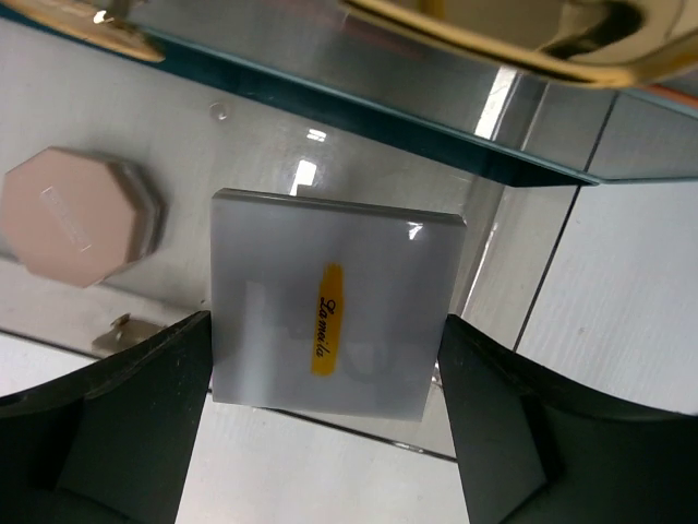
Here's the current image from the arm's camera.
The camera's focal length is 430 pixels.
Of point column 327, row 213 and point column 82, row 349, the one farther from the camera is point column 82, row 349.
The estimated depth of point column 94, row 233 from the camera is 20 centimeters.
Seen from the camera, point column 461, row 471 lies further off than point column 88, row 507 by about 4 centimeters.
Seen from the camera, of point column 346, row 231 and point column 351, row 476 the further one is point column 351, row 476.
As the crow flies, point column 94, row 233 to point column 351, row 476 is 20 centimeters.
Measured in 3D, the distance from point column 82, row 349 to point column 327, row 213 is 21 centimeters.
